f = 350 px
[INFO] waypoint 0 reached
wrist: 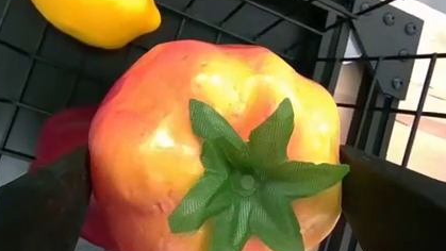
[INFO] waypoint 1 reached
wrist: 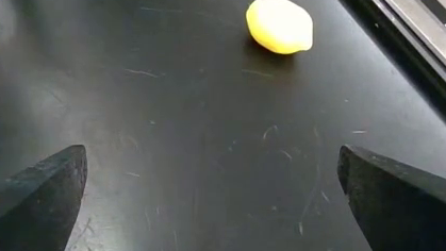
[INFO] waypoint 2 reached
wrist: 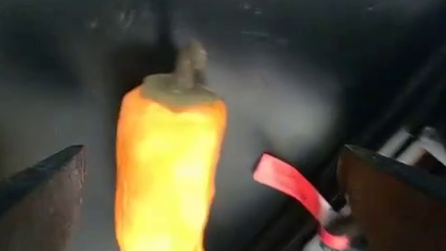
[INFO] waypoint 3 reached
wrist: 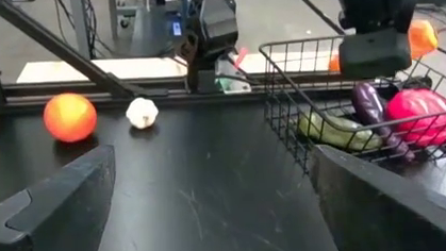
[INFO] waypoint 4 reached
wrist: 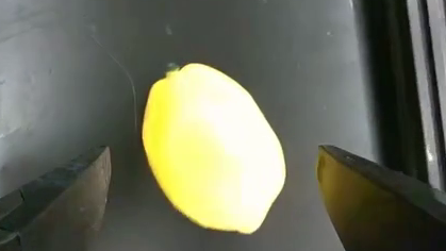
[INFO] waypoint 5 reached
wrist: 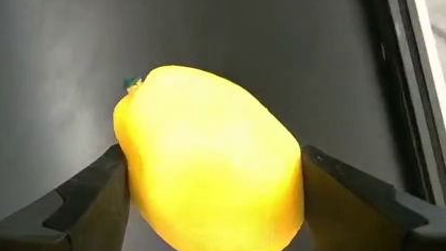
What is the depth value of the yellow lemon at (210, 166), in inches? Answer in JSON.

{"estimate_in": 3.5}

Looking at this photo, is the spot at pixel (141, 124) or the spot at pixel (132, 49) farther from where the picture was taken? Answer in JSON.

{"estimate": "spot at pixel (132, 49)"}

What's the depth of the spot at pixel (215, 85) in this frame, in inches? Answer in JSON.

{"estimate_in": 3.9}

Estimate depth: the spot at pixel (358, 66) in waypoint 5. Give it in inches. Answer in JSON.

{"estimate_in": 10.5}

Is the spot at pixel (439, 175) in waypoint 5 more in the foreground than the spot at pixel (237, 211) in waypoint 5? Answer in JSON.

{"estimate": false}

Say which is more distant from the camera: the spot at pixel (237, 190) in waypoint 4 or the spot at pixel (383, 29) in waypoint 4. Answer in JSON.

{"estimate": "spot at pixel (383, 29) in waypoint 4"}

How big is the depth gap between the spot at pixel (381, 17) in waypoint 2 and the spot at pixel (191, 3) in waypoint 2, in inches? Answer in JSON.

{"estimate_in": 0.9}

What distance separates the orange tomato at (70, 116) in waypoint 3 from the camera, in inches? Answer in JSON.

{"estimate_in": 18.8}

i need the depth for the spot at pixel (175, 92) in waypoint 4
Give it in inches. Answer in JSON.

{"estimate_in": 5.1}

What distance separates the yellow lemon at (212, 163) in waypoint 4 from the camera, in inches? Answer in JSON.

{"estimate_in": 5.0}

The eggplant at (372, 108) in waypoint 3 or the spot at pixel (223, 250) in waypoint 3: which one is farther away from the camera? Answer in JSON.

{"estimate": "eggplant at (372, 108) in waypoint 3"}

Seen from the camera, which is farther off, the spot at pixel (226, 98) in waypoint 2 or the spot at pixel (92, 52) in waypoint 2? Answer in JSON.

{"estimate": "spot at pixel (226, 98) in waypoint 2"}

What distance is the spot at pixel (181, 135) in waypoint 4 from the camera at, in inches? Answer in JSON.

{"estimate_in": 5.0}

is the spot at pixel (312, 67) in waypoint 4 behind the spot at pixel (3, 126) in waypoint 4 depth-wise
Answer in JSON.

{"estimate": true}

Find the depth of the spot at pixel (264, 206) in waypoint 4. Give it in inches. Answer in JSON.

{"estimate_in": 5.3}

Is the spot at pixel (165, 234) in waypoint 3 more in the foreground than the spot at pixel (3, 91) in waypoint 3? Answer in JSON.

{"estimate": true}

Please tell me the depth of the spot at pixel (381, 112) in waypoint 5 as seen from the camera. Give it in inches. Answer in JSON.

{"estimate_in": 10.6}

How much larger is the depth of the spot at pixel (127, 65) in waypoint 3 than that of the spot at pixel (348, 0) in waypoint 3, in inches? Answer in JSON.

{"estimate_in": 13.8}

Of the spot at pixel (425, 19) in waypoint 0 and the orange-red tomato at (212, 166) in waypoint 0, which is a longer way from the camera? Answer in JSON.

{"estimate": "spot at pixel (425, 19) in waypoint 0"}

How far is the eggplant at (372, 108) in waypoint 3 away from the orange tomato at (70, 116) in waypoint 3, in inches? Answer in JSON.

{"estimate_in": 18.2}

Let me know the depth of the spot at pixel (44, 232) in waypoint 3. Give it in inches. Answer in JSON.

{"estimate_in": 2.5}

